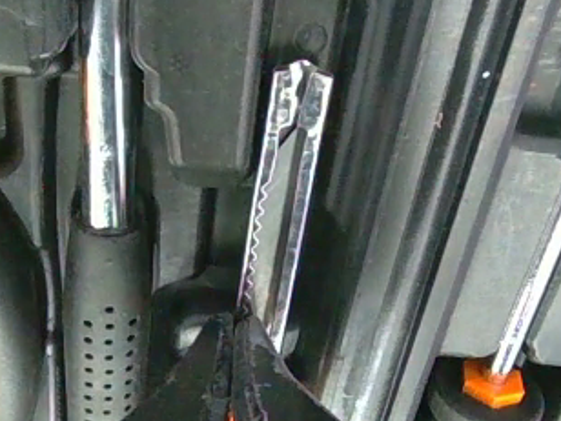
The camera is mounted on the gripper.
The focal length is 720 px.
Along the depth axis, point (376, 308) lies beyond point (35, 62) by 1.0 inches.
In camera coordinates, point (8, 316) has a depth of 5.4 inches.
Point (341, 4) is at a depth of 4.5 inches.
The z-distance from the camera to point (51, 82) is 5.0 inches.
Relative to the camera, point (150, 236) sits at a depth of 5.6 inches.
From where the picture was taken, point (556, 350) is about 6.0 inches away.
